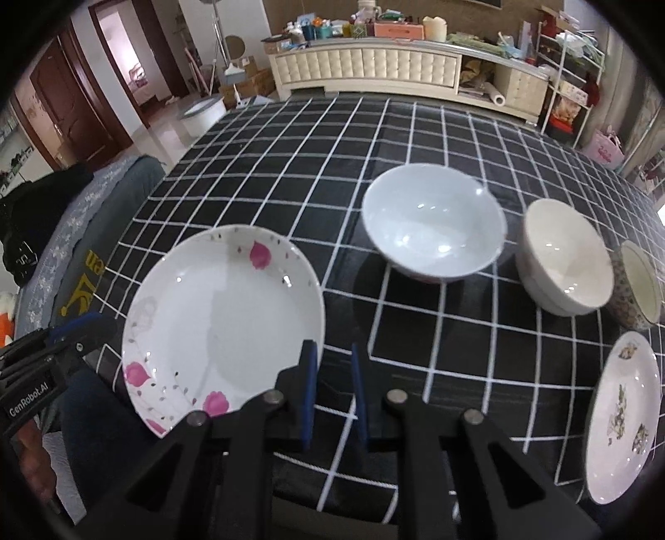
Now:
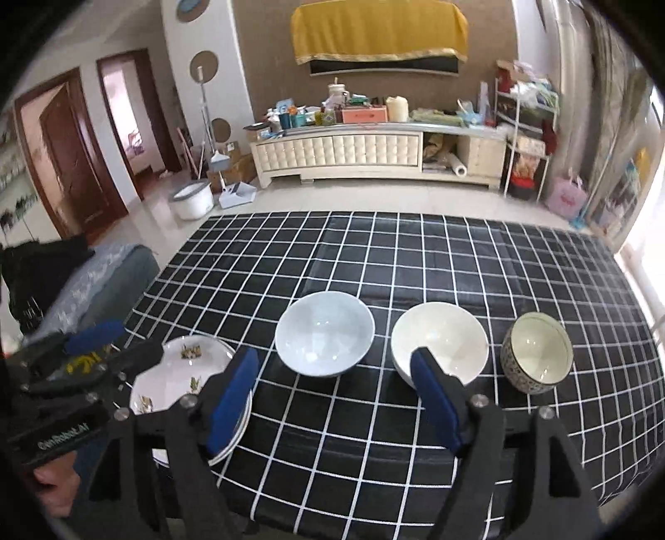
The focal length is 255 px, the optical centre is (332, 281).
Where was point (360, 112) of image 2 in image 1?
[395, 27]
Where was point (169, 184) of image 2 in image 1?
[176, 108]
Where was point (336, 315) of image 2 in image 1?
[439, 197]
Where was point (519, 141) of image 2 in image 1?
[561, 84]
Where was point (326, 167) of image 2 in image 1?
[353, 79]
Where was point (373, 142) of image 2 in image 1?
[407, 58]
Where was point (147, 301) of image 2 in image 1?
[151, 205]
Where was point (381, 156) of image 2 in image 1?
[415, 73]
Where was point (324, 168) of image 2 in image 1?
[351, 80]
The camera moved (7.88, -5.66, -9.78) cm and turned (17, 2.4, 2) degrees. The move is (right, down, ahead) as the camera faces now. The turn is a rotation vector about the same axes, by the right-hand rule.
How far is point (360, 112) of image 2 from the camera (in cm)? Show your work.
In image 1: (395, 27)
Lens distortion: too large to triangulate
Estimated depth ≈ 123.9 cm
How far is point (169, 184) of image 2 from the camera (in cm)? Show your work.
In image 1: (176, 108)
Lens distortion: too large to triangulate
Estimated depth ≈ 239.3 cm
